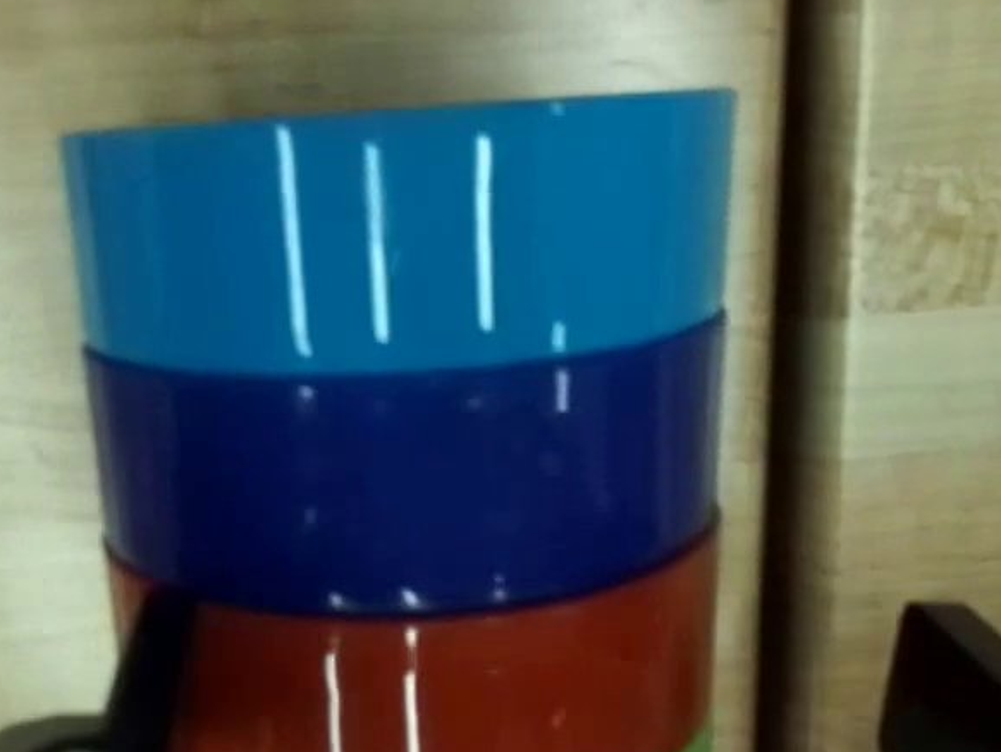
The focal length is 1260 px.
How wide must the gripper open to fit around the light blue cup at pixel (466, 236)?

I'd put it at 1.1 inches.

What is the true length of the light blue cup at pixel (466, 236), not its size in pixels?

I'd put the light blue cup at pixel (466, 236) at 3.1 inches.

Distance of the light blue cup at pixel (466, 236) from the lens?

5.2 inches or so.

